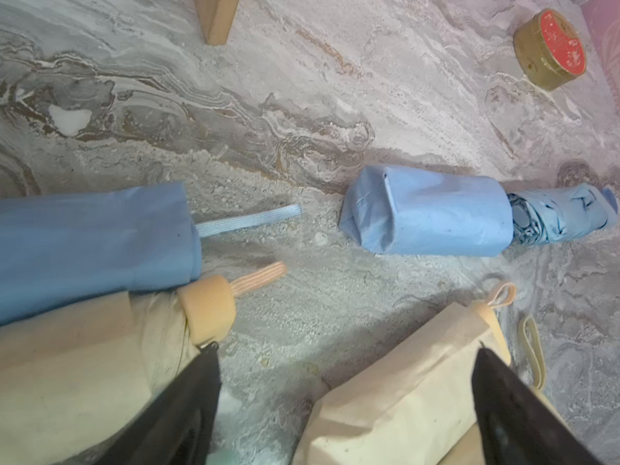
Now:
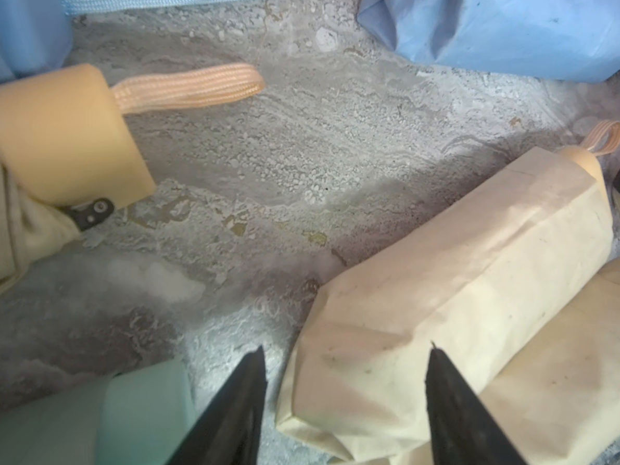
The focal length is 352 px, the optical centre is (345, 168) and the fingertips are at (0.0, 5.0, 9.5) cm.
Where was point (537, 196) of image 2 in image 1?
[450, 337]
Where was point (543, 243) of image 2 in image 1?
[455, 369]
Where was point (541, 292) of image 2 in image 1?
[456, 405]
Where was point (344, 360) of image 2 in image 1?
[332, 442]
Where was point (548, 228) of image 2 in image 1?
[458, 359]
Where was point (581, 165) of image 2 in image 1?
[481, 316]
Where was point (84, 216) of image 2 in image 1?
[204, 351]
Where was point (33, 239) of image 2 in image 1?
[186, 363]
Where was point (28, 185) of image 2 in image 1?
[193, 335]
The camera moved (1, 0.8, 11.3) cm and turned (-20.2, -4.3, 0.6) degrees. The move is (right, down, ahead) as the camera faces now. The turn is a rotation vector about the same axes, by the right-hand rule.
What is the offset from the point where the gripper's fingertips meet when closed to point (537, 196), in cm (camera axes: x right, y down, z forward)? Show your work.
Match in image 1: (450, 337)
Lens distortion: small
Without the rotation = (450, 337) rotated by (20.2, 4.3, -0.6) degrees = (469, 203)
Parallax in x = 469 - 537 = -68 px
Pixels from centre = 469 - 345 = 124 px
Depth = (focal length * move right - pixels from centre * move ahead) / parallax = (352 * 1 - 124 * 11.3) / (-68) = (352 - 1401.2) / (-68) = -1049.2 / (-68) = 15.4 cm
Right of the camera = (x - centre x) * depth / focal length = (537 - 345) * 15.4 / 352 = 8.4 cm
Down from the camera = (y - centre y) * depth / focal length = (196 - 168) * 15.4 / 352 = 1.2 cm
Offset = (right, down, depth) - fingertips = (8.4, 1.2, 15.4) - (0.0, 5.0, 9.5) = (8.4, -3.8, 5.9) cm
Between the fingers? no
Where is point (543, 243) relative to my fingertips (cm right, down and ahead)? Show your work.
Match in image 1: (455, 369)
Lens distortion: small
Without the rotation = (455, 369) rotated by (20.2, 4.3, -0.6) degrees = (471, 229)
Parallax in x = 471 - 543 = -72 px
Pixels from centre = 471 - 345 = 126 px
Depth = (focal length * move right - pixels from centre * move ahead) / parallax = (352 * 1 - 126 * 11.3) / (-72) = (352 - 1423.8) / (-72) = -1071.8 / (-72) = 14.9 cm
Right of the camera ~ 8.4 cm
Down from the camera ~ 3.0 cm
Offset = (right, down, depth) - fingertips = (8.4, 3.0, 14.9) - (0.0, 5.0, 9.5) = (8.4, -2.0, 5.4) cm
Between the fingers? no
